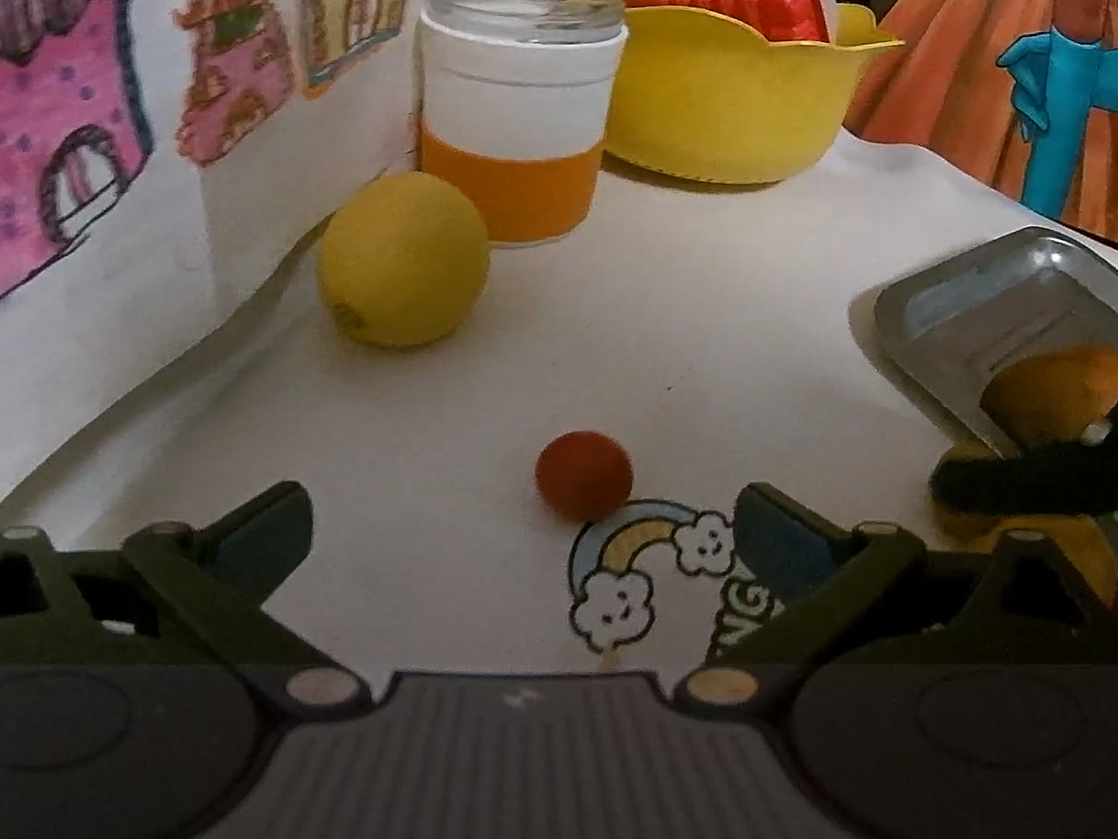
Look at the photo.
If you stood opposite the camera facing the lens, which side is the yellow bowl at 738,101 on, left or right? left
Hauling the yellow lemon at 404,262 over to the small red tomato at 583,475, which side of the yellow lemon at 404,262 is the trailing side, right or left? left
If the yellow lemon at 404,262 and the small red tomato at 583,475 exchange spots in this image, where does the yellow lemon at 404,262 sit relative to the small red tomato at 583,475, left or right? right
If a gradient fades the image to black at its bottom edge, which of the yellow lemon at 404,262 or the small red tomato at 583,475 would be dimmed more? the small red tomato
